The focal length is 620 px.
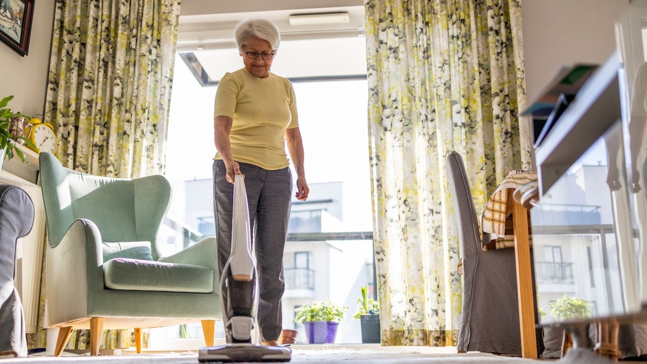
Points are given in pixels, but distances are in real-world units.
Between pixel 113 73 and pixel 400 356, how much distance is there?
3002 millimetres

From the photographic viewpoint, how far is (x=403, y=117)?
3775mm

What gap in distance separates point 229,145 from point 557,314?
1339 mm

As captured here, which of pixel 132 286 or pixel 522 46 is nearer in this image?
pixel 132 286

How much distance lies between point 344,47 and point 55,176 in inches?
84.9

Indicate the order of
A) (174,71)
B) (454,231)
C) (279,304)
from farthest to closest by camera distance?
(174,71) > (454,231) > (279,304)

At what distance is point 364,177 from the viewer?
422 centimetres

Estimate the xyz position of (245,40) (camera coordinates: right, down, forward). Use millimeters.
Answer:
(-292, -526, 2297)

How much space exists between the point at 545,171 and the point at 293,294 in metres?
3.02

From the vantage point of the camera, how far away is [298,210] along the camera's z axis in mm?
4168

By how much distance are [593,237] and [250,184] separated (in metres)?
1.41

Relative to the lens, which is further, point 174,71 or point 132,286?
point 174,71

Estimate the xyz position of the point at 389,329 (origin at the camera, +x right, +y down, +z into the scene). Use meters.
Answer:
(0.37, 0.85, 3.53)

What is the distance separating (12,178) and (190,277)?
1.23 m

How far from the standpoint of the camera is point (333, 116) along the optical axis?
4.29 m

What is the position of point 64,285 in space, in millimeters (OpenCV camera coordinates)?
(-1108, 444, 2641)

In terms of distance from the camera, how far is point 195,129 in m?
4.30

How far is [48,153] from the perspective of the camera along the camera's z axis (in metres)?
2.91

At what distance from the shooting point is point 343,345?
377 cm

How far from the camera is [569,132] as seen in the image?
1042 mm

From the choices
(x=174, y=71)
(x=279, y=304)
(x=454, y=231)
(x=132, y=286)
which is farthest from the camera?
(x=174, y=71)

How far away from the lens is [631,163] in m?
0.92
